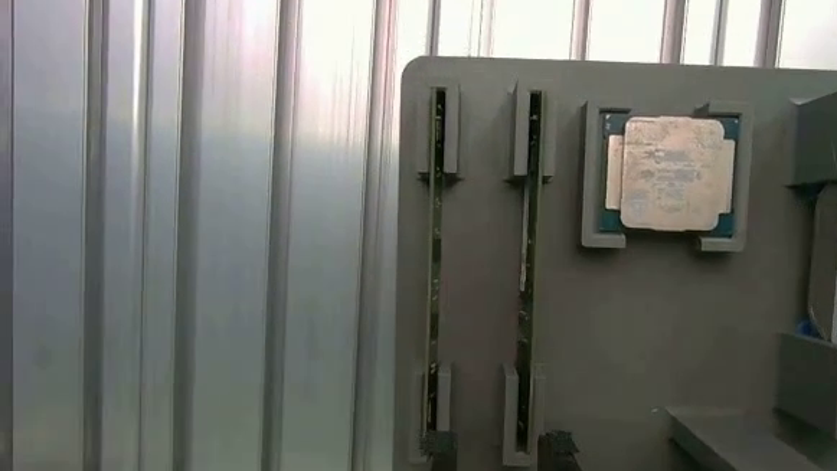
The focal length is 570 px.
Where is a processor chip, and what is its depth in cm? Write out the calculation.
Location: (673, 187)
Opposite edges: (610, 172), (732, 176)
Apparent size = √((732 - 610)² + (176 - 172)²) = 122 px
True size ≈ 4.8 cm
Distance from the camera = focal length · true size / apparent size = 570 · 4.8 / 122 = 22.4 cm
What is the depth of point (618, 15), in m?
0.232
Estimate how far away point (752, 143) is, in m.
0.230
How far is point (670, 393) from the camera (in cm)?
23.7
